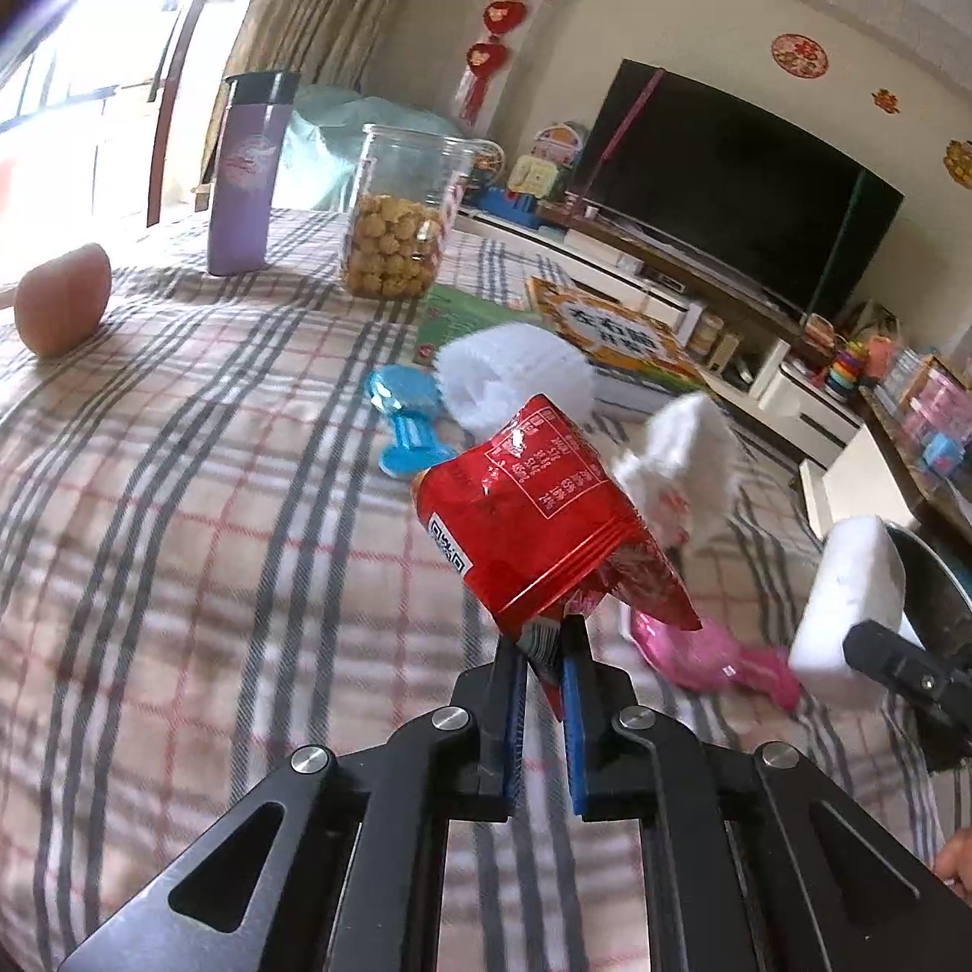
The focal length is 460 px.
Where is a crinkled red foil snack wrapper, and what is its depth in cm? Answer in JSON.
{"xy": [529, 517], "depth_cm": 10.7}
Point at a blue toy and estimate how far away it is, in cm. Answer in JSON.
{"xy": [405, 392], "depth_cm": 24.1}
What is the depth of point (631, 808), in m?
0.066
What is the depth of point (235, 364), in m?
0.232
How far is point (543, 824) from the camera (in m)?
0.129
